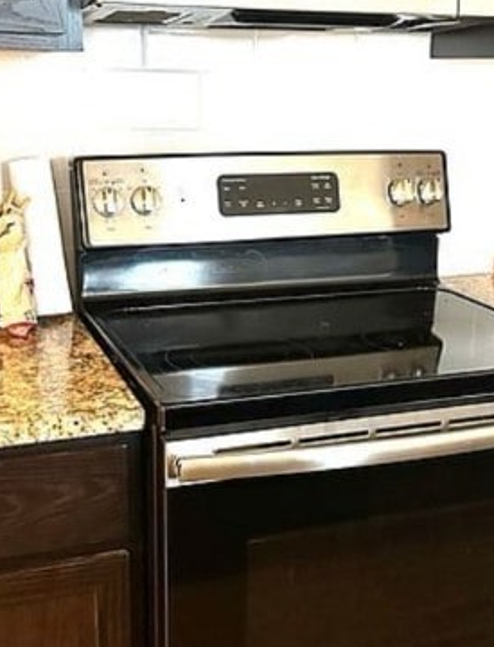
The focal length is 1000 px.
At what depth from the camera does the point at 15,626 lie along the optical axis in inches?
55.0

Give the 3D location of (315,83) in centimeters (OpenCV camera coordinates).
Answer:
(14, -47, 197)

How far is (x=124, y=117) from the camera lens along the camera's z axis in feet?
6.08

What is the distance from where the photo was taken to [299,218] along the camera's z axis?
186 cm

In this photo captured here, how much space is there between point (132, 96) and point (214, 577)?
918mm

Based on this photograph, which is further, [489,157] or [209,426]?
[489,157]

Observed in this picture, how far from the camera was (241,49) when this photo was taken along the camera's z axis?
1.91 meters

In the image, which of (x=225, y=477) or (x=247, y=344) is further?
(x=247, y=344)

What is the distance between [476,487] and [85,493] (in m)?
0.59

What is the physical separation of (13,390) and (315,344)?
497 millimetres

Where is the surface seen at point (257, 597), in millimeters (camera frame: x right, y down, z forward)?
(16, 390, 1423)

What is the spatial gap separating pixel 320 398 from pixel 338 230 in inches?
22.8

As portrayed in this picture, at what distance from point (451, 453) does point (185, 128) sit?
835mm

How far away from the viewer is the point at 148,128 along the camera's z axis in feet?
6.15

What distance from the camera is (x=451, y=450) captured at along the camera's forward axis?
4.68 feet

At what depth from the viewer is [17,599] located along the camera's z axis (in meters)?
1.38

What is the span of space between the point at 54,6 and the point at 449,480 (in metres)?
0.92

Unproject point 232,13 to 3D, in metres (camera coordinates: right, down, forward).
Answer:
(-0.02, -0.49, 1.59)

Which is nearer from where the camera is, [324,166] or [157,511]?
[157,511]

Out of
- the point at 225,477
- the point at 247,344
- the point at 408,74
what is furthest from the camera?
the point at 408,74

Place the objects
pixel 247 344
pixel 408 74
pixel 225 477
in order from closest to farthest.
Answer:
pixel 225 477 < pixel 247 344 < pixel 408 74

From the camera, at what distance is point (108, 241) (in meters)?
1.74

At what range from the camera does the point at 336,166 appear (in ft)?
6.19
